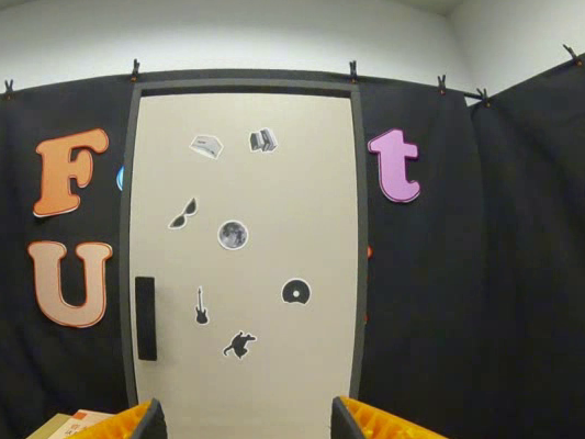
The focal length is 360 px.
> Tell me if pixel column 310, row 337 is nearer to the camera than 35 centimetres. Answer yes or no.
no
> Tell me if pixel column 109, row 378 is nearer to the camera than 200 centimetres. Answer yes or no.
yes
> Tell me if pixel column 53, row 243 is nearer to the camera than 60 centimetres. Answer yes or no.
no
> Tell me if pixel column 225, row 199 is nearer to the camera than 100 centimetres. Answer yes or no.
yes
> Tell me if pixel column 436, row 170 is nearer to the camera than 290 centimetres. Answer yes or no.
yes
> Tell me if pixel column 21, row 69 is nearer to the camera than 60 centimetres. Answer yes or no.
no
